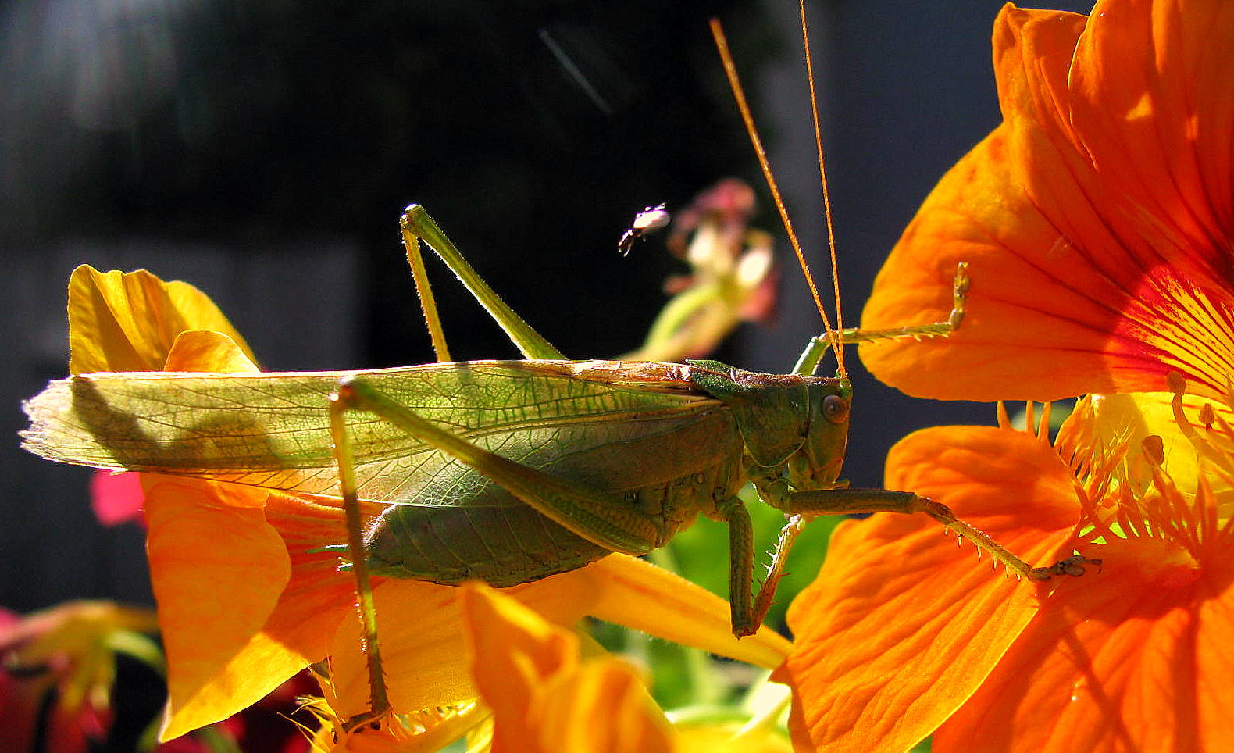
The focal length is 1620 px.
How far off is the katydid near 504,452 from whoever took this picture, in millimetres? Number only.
97
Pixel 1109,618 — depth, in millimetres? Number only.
78
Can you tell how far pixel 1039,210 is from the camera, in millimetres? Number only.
88
